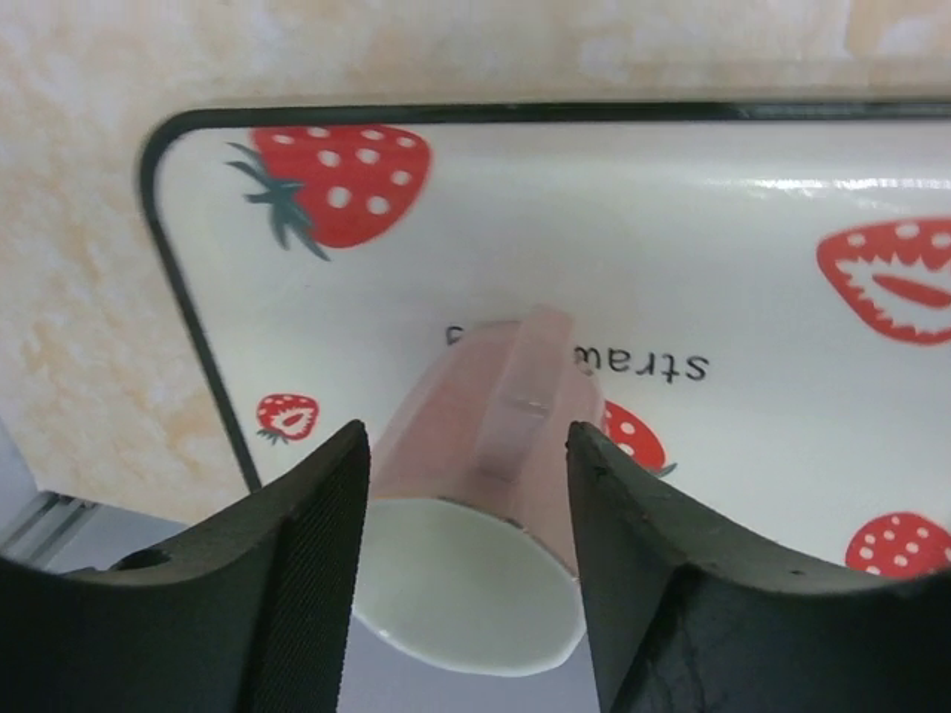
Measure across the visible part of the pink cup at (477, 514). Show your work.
Real span ≈ 12.5 cm
Endpoints: (464, 672), (493, 325)
Span in pixels = √((493 − 464)² + (672 − 325)²) = 348 px
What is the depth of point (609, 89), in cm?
20.6
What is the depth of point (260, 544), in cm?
8.0
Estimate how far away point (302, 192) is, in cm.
25.6
